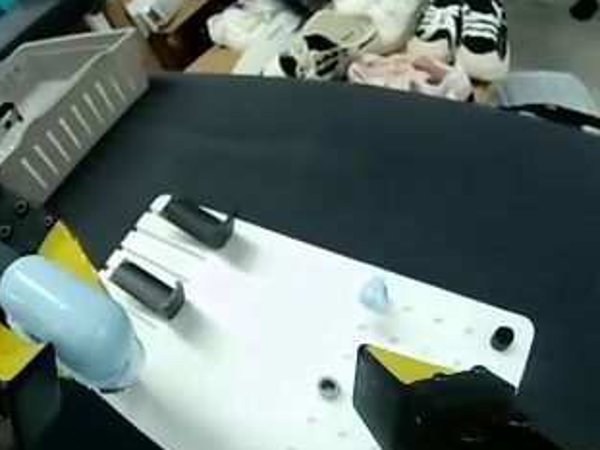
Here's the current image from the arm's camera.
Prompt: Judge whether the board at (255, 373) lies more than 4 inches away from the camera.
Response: Yes

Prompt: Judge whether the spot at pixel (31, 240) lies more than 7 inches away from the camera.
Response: No

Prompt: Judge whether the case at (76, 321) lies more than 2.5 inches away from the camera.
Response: Yes

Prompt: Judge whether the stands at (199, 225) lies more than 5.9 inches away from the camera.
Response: Yes

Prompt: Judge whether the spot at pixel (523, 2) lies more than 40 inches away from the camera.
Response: Yes

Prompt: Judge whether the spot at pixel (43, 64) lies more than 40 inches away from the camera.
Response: No

